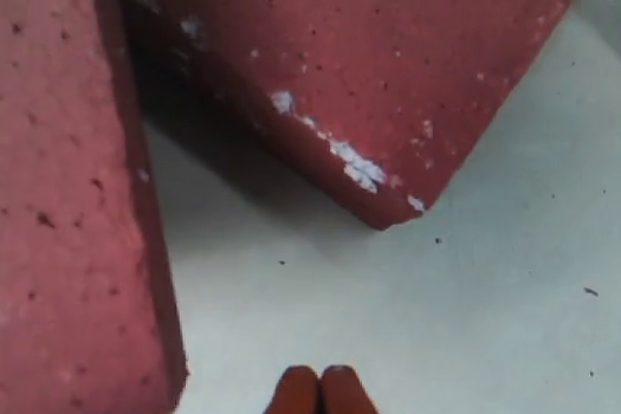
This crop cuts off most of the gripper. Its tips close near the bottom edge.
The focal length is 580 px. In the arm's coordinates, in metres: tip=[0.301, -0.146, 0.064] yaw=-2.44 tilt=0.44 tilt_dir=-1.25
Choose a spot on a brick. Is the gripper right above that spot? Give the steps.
Brick: at (374, 95)
Where the gripper would land: (279, 366)
Offset right in the image ~ 0.015 m
Offset up in the image ~ 0.072 m
Image right, in the arm's axes = (cos(yaw), sin(yaw)) = (cos(-2.44), sin(-2.44)) = (-0.764, -0.645)
Image up, in the arm's axes = (-sin(yaw), cos(yaw)) = (0.645, -0.764)
Move = offset right * image right + offset up * image up = 0.015 * (-0.764, -0.645) + 0.072 * (0.645, -0.764) = (0.035, -0.065) m
Target = tip + move = (0.301, -0.146) + (0.035, -0.065) = (0.336, -0.211) m
Length of the move = sqrt(0.035**2 + (-0.065)**2) = 0.074 m
Lined up (within 0.02 m)? 0.074 >= 0.02, so no
